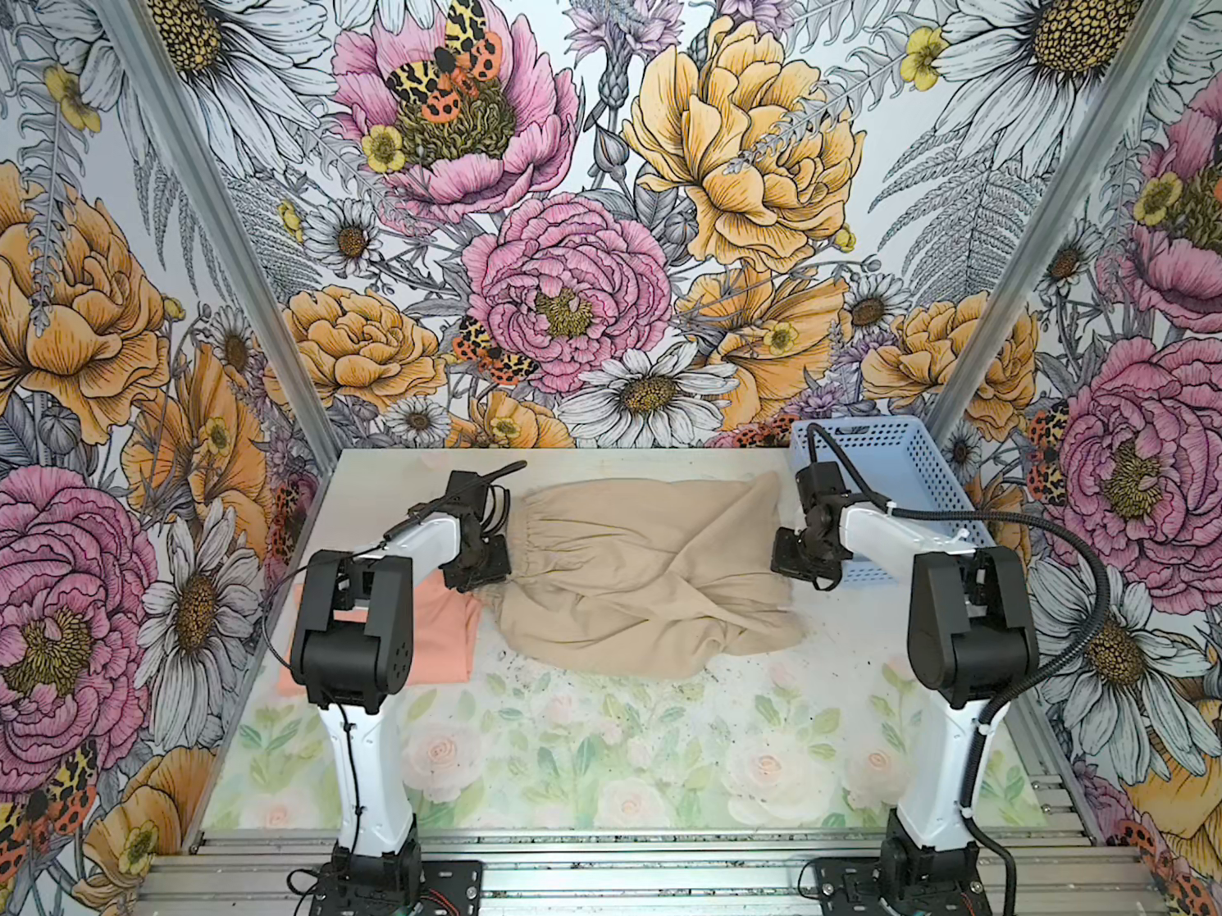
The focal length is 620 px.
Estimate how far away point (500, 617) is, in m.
0.962
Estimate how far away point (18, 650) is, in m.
0.605
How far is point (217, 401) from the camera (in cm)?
91.4
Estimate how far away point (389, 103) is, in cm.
81.2
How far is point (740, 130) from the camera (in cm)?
83.9
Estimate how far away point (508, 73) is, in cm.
78.8
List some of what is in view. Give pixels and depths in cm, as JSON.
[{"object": "aluminium rail frame", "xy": [197, 883], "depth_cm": 81.0}]
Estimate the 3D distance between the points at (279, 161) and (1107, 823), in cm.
144.3
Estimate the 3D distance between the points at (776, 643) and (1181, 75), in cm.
85.5
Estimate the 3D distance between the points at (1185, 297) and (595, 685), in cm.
88.0
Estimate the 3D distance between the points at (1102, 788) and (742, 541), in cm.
59.3
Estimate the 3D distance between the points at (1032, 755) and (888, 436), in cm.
59.3
